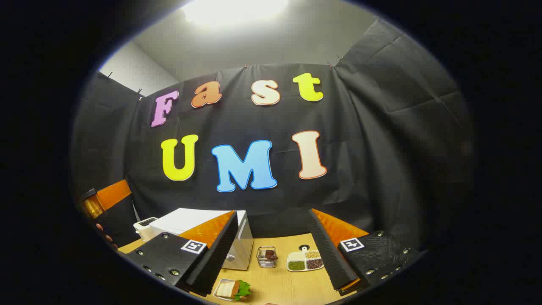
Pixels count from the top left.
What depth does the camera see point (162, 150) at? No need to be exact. 0.69 m
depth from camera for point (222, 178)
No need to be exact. 0.72 m
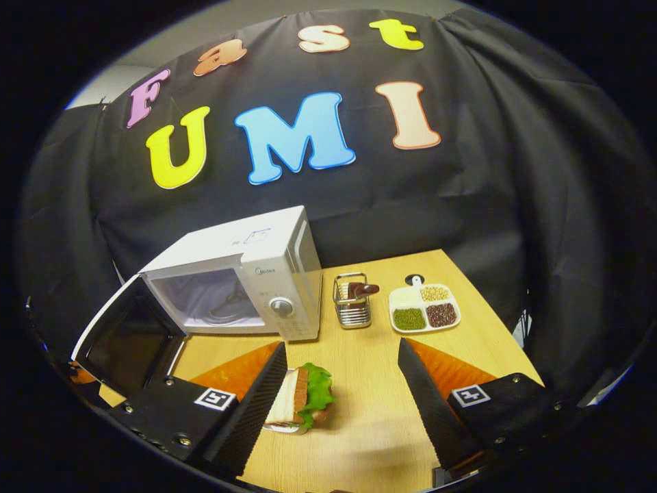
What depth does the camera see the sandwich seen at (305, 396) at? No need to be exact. 0.22 m
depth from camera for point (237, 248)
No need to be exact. 0.40 m
